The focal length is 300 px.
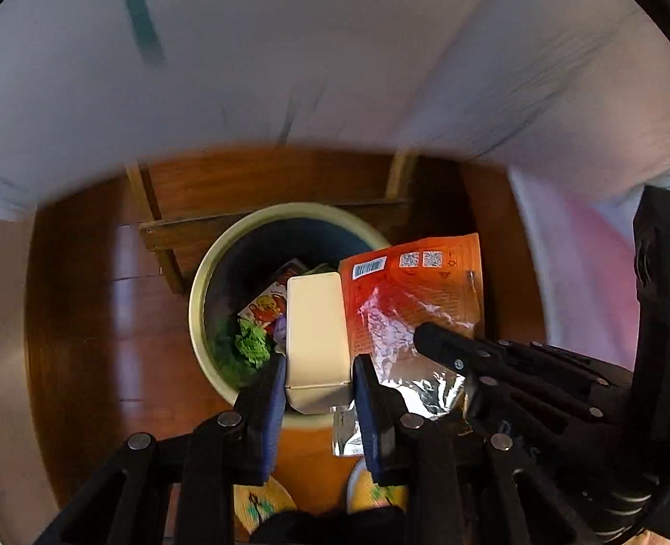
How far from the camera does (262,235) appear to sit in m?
0.34

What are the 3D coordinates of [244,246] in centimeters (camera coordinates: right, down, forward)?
(-10.6, -3.1, 33.8)

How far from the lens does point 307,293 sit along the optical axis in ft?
0.44

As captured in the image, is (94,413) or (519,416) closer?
(519,416)

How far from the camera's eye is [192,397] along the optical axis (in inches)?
18.36

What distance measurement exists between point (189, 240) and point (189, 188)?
0.23m

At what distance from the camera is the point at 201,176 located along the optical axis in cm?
56.8

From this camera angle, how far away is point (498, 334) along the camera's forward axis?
0.49m

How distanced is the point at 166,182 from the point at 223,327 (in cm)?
37.9

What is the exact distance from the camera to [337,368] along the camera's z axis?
0.375 ft

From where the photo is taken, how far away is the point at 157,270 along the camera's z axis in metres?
0.51

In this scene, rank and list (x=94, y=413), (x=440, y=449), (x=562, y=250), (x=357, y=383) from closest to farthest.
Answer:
1. (x=440, y=449)
2. (x=357, y=383)
3. (x=562, y=250)
4. (x=94, y=413)

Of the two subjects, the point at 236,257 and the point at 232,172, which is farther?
the point at 232,172

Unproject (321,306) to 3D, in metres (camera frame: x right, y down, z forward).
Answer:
(-0.006, 0.015, 0.130)

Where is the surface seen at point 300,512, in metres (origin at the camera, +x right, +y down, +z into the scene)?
(-0.056, 0.437, 0.413)

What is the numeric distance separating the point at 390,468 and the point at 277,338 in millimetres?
411

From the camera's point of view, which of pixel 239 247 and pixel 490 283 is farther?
pixel 490 283

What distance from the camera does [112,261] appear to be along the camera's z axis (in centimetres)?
48.8

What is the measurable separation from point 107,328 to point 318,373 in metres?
0.56

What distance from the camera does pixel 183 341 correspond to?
488 mm

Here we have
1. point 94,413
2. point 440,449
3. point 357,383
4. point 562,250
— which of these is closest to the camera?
point 440,449

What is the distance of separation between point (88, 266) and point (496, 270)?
81.0 cm

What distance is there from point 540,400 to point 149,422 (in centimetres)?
60.1
